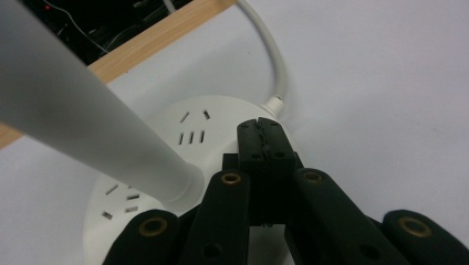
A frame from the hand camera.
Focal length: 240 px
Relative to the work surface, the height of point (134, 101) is 0.0 centimetres.
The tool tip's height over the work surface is 3.3 centimetres.
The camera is 13.2 centimetres above the work surface.
